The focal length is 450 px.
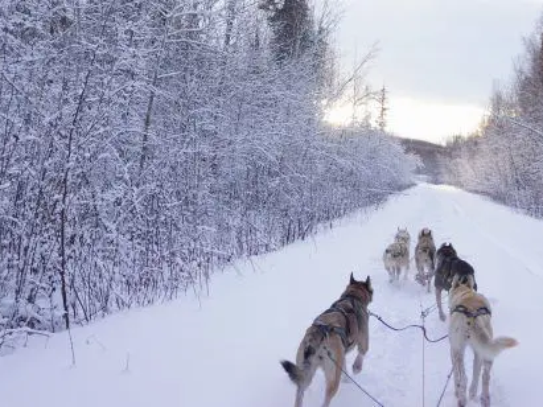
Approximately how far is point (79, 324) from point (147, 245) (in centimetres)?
166

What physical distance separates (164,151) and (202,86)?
255cm

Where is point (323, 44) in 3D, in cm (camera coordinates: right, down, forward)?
(203, -607, 1685)

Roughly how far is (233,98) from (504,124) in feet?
69.4

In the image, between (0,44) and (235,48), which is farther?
(235,48)

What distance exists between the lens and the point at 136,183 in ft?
22.7

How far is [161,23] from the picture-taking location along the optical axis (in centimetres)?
866

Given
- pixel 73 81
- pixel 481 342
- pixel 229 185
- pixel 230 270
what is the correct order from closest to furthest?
1. pixel 481 342
2. pixel 73 81
3. pixel 230 270
4. pixel 229 185

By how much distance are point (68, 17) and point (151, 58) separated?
2011 millimetres

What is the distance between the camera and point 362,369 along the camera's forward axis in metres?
3.94

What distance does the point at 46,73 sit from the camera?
4.92 m

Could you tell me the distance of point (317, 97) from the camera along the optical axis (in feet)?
51.1

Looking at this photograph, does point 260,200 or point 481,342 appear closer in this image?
point 481,342

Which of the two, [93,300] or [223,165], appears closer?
[93,300]

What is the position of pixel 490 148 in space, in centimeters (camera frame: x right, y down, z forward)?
(1606, -401, 3066)

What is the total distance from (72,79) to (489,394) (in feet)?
16.8

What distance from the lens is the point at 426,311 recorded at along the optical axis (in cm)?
543

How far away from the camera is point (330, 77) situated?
57.3 ft

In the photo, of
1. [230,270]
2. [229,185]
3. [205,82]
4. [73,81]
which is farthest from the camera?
[229,185]

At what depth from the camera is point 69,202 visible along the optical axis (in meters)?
4.89

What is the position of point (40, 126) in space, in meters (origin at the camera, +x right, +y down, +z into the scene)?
(-2.28, -0.78, 4.84)

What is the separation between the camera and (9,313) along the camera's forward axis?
14.9 feet

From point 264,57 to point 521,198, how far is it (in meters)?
19.1
